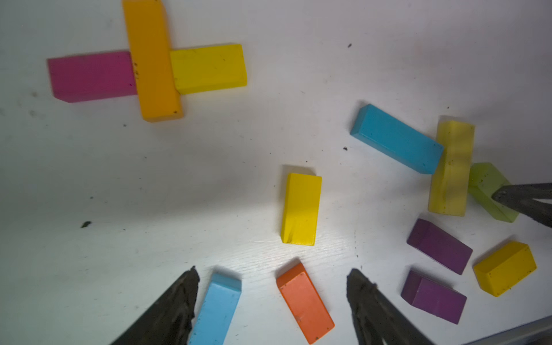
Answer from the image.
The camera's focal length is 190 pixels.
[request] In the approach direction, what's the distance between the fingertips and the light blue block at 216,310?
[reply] about 36 millimetres
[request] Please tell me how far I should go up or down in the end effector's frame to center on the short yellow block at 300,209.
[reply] 21 millimetres down
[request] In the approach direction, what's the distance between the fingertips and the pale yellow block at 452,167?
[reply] about 113 millimetres
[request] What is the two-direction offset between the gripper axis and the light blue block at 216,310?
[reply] 49 millimetres left, then 90 millimetres down
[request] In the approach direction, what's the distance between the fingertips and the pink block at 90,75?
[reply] about 106 millimetres
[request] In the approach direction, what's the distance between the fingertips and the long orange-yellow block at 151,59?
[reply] about 117 millimetres
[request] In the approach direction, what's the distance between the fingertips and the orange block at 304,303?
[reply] about 45 millimetres
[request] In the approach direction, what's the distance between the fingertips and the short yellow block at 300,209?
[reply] about 79 millimetres
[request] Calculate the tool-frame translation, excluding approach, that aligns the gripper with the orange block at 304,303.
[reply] 29 millimetres right, then 96 millimetres down
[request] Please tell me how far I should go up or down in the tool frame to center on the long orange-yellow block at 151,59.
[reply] 92 millimetres up
